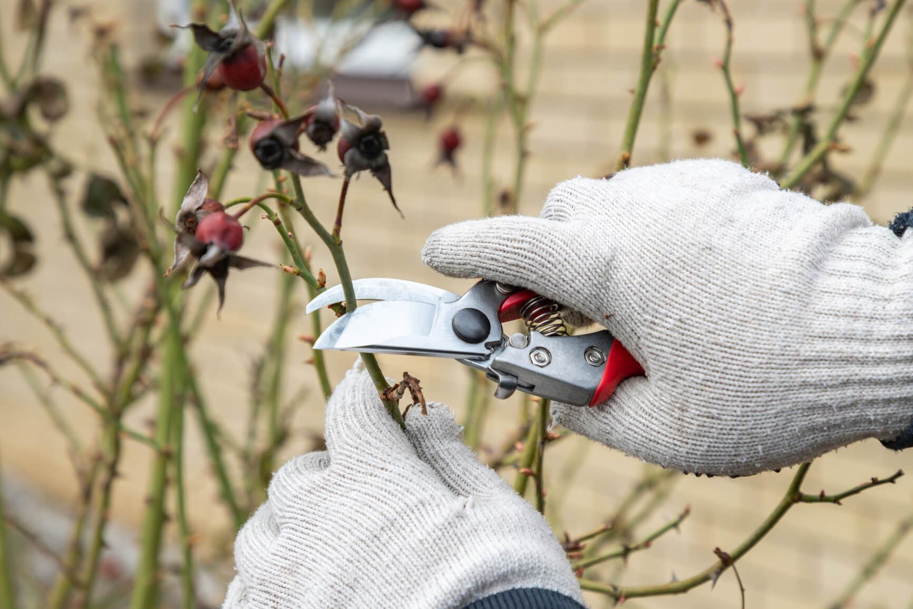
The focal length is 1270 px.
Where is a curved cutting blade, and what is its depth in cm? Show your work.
Location: (396, 331)
Edge pixels: (327, 328), (489, 350)
Size in pixels = √((489 − 327)² + (350 − 328)²) = 163 px
True size ≈ 6.6 cm
Distance = focal length × true size / size in pixels = 1270 × 6.6 / 163 = 51.4 cm
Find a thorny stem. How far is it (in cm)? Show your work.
Location: (739, 551)
Edge pixels: (585, 589), (900, 474)
Size in pixels = √((900 − 585)² + (589 − 474)²) = 335 px
True size ≈ 15.6 cm
Distance = focal length × true size / size in pixels = 1270 × 15.6 / 335 = 59.1 cm
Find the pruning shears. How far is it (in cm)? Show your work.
Location: (482, 336)
Edge pixels: (312, 300), (641, 371)
Size in pixels = √((641 − 312)² + (371 − 300)²) = 337 px
True size ≈ 14.0 cm
Distance = focal length × true size / size in pixels = 1270 × 14.0 / 337 = 52.8 cm
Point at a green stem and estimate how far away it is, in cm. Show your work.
Location: (347, 289)
Edge pixels: (296, 174), (404, 428)
Size in pixels = √((404 − 296)² + (428 − 174)²) = 276 px
True size ≈ 10.0 cm
Distance = focal length × true size / size in pixels = 1270 × 10.0 / 276 = 46.0 cm
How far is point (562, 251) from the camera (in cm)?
51.6
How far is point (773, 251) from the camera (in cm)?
51.6
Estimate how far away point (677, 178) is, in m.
0.542
